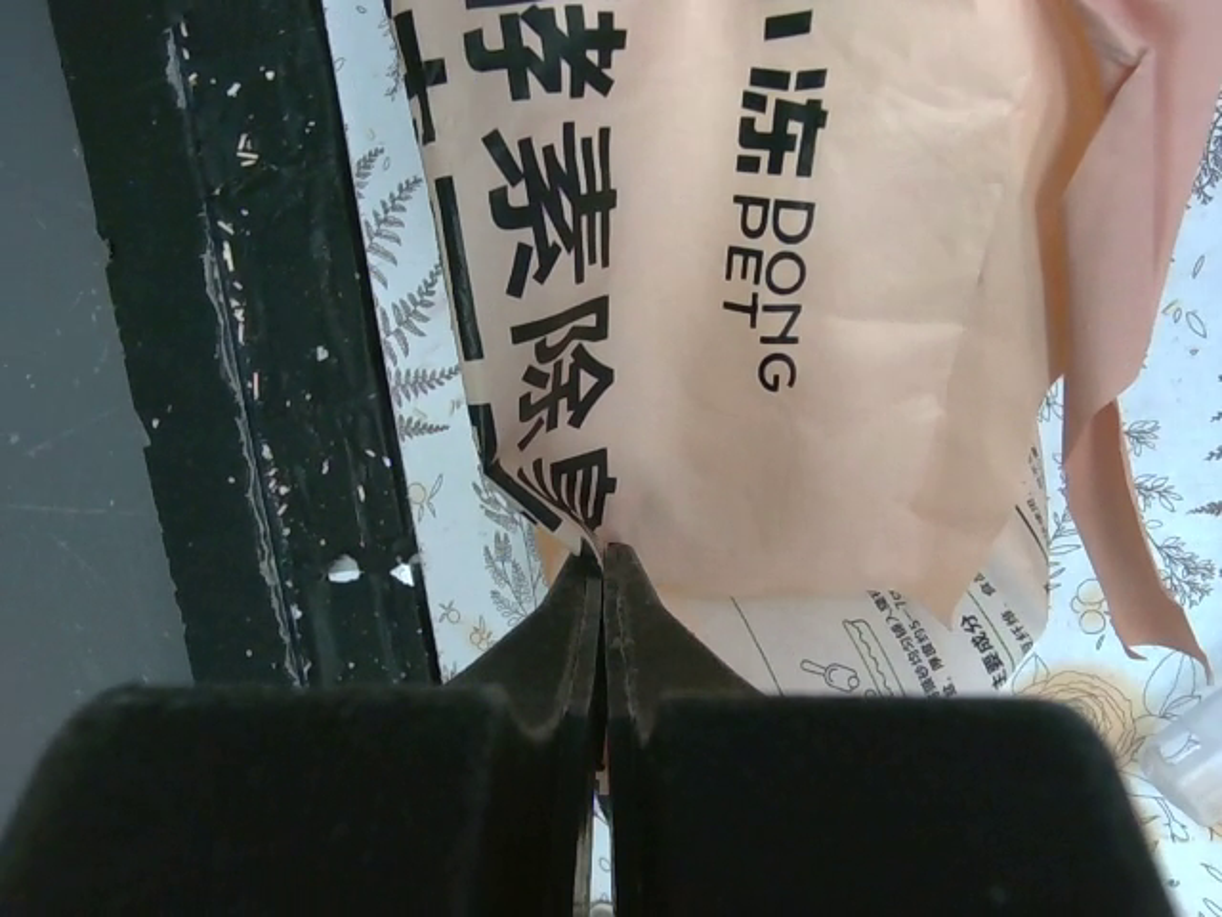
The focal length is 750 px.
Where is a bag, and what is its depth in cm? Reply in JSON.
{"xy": [783, 253], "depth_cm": 12.5}
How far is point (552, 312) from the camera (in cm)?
11.8
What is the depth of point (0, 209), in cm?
33.3
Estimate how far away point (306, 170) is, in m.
0.299
